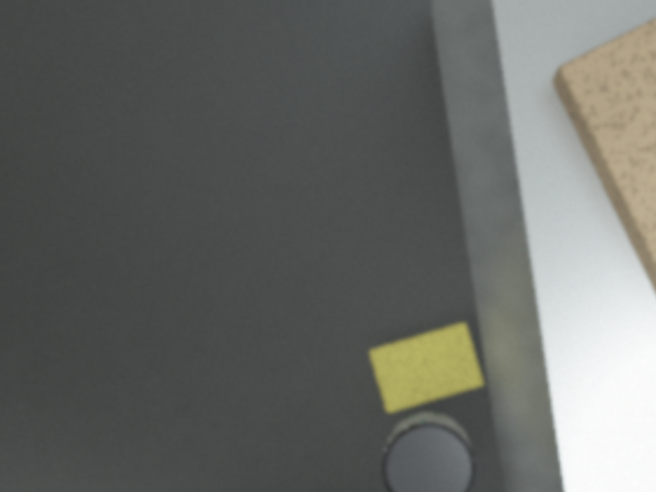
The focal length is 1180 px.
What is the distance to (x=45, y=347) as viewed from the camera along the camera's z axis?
105.4 cm

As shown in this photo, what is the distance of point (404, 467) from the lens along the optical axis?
0.911 m

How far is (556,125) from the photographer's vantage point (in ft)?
1.556

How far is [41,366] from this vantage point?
105.3cm

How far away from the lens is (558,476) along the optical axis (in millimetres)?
488
